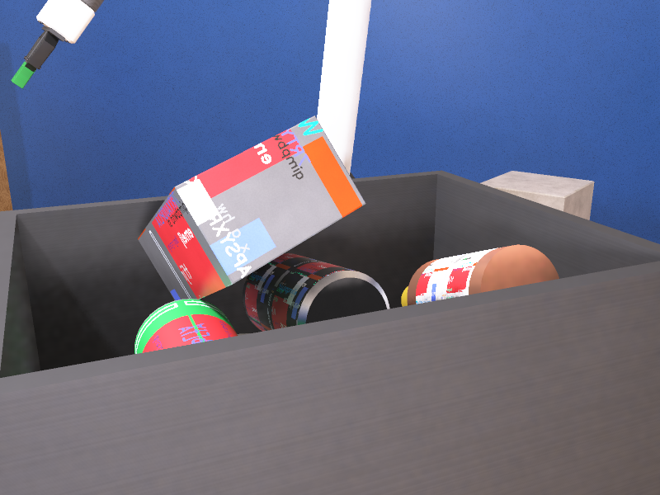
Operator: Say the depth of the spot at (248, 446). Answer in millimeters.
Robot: 304 millimeters.
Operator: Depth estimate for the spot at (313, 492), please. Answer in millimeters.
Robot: 326 millimeters.
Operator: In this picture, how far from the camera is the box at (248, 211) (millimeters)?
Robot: 371 millimeters.
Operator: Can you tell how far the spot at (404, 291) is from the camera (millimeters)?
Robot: 588 millimeters.
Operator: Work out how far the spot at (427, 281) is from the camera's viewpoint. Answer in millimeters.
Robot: 511 millimeters.
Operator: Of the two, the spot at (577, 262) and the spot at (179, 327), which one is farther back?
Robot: The spot at (577, 262).
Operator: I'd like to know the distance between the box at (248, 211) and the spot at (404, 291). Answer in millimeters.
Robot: 251 millimeters.
